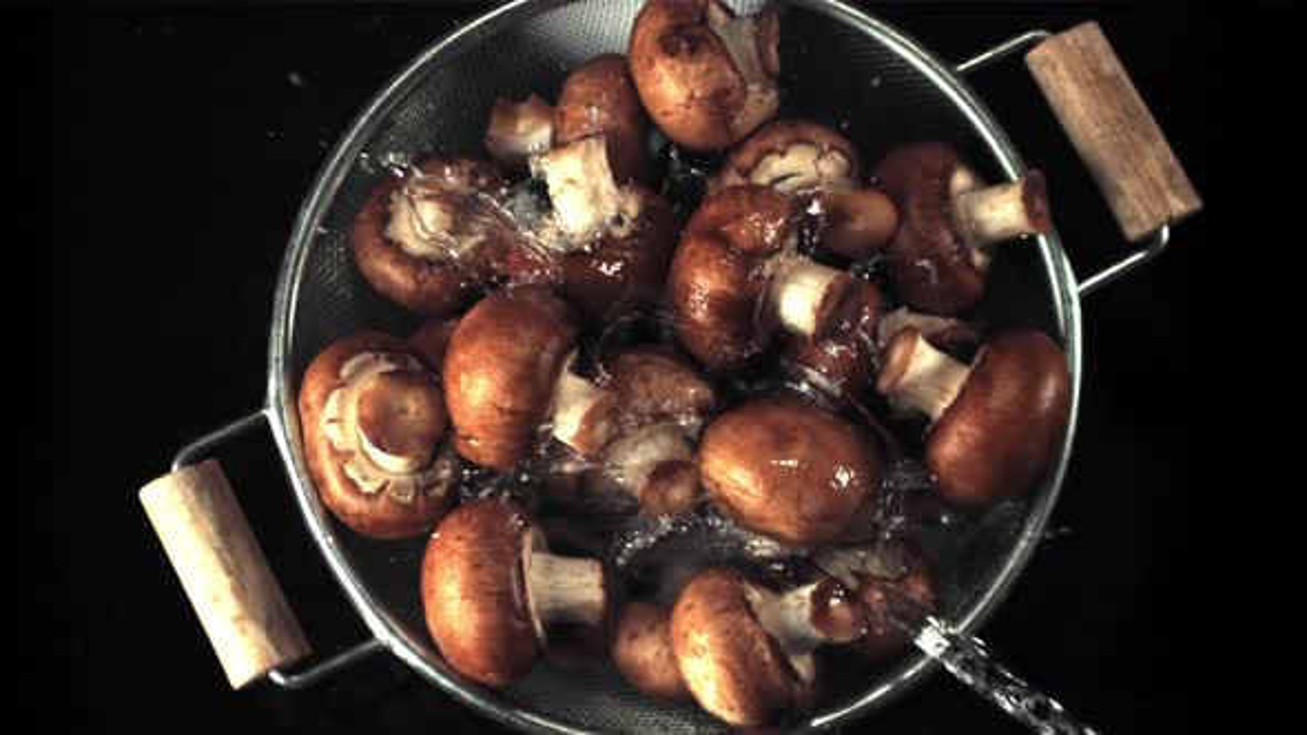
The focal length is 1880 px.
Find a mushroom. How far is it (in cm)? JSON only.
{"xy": [377, 435], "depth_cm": 47.7}
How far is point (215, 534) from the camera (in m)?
0.51
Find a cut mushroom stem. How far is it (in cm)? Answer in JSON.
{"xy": [809, 618], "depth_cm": 47.5}
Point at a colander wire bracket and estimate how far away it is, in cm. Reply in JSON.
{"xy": [275, 674], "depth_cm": 52.0}
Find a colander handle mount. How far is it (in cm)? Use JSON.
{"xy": [231, 570], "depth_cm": 51.2}
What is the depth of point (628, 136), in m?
0.52
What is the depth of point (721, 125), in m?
0.50
